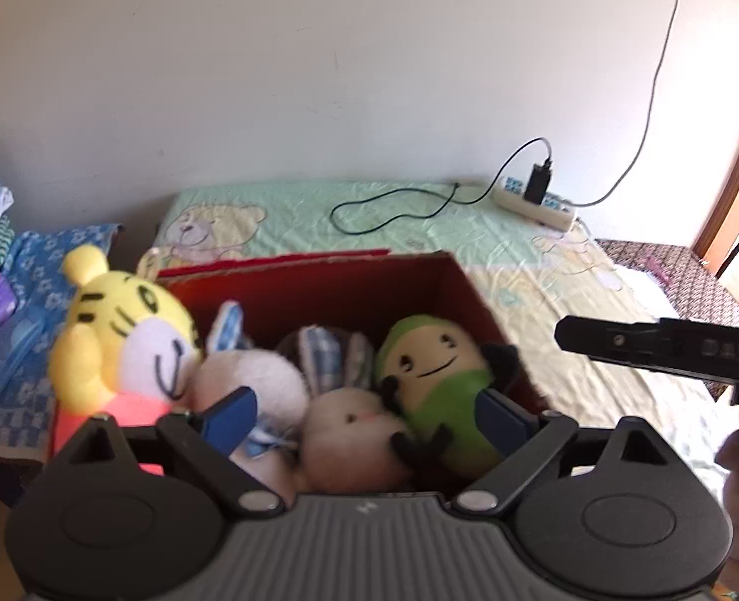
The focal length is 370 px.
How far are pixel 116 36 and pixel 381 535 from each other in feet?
2.21

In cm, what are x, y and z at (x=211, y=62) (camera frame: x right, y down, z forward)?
(-24.5, -36.7, 45.2)

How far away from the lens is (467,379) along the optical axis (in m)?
0.22

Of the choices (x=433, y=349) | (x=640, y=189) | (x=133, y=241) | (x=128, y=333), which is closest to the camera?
(x=128, y=333)

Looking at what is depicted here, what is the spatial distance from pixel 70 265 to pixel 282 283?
6.08 inches

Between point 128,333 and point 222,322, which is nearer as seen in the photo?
point 128,333

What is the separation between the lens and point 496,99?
591 mm

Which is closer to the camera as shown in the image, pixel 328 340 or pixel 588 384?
pixel 328 340

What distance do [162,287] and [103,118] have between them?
0.47 m

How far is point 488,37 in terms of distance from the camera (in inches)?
19.72

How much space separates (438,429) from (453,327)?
0.270ft

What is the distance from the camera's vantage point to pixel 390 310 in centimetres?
32.3

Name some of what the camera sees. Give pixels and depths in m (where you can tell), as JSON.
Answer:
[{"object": "red cardboard box", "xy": [309, 289], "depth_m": 0.285}, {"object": "white rabbit plush", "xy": [254, 380]}, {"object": "cream rabbit plush", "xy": [349, 430], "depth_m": 0.209}, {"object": "power strip", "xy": [532, 209], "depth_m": 0.631}, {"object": "yellow tiger plush", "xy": [124, 340], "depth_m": 0.166}, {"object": "green bean plush", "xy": [439, 375], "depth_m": 0.227}]

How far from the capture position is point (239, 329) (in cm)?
26.2

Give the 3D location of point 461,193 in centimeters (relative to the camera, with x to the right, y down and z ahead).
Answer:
(17.5, -20.5, 67.7)

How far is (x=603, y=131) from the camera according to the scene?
26.19 inches

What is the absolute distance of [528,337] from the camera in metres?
0.42

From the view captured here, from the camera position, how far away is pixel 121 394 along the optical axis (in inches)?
6.30
